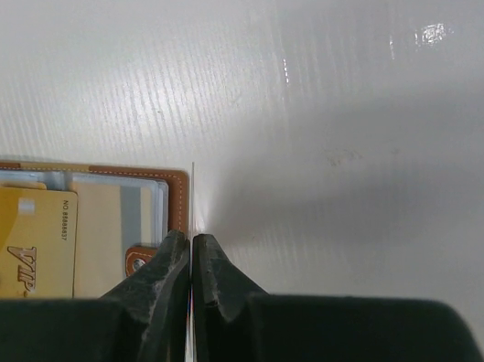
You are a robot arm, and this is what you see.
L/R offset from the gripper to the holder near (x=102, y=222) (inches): left 2.1
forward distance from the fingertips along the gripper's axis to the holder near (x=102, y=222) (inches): 1.6
